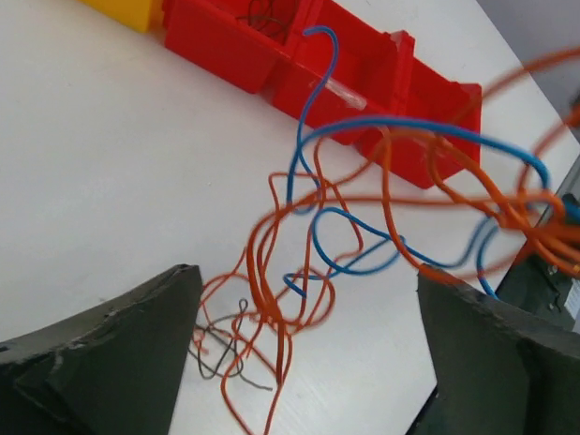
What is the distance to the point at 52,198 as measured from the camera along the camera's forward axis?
31.5 centimetres

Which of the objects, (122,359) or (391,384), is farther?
(391,384)

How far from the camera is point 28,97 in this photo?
1.087 ft

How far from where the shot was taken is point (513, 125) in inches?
26.01

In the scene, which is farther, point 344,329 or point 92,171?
point 344,329

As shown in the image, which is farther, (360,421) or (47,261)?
(360,421)

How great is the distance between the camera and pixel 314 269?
1.300 ft

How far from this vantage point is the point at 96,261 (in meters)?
0.314

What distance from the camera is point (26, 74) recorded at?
1.106 ft

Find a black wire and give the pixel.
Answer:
(217,356)

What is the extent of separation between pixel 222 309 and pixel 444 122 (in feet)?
1.265

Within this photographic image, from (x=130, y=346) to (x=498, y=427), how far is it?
83 millimetres

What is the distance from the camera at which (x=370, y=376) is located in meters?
0.385

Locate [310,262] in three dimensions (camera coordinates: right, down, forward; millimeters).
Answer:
(21, 44, 397)

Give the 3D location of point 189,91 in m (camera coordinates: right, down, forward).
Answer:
(-0.096, -0.122, 0.401)

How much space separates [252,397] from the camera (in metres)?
0.330
